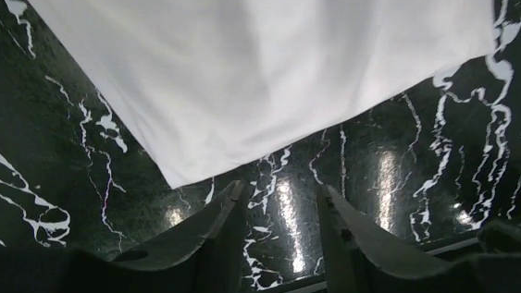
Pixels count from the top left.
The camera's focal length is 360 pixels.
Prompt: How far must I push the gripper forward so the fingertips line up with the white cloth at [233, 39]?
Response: 8.0 centimeters

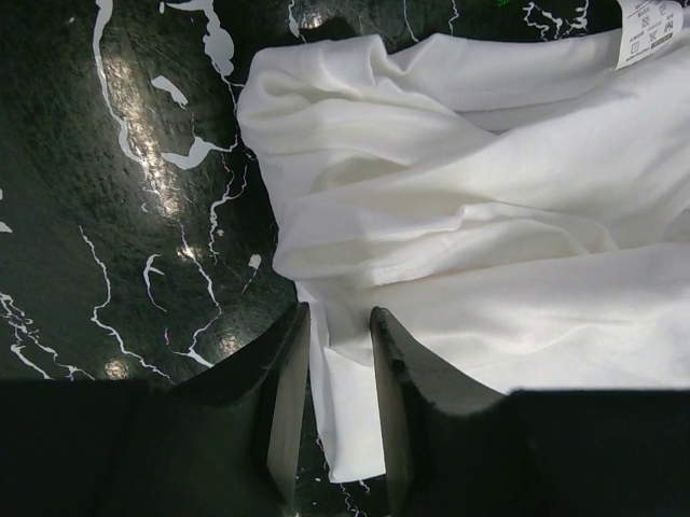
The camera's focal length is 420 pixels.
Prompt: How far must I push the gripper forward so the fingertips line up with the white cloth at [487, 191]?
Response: 3.3 centimeters

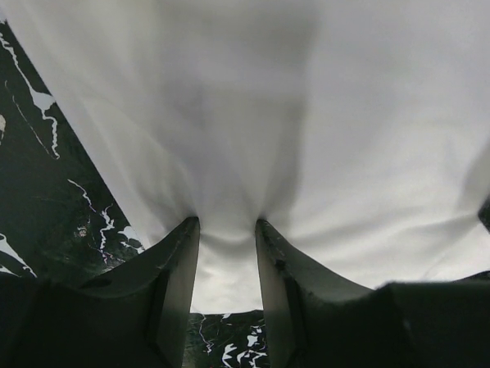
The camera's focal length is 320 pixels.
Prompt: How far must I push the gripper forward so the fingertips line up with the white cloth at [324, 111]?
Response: 0.9 centimeters

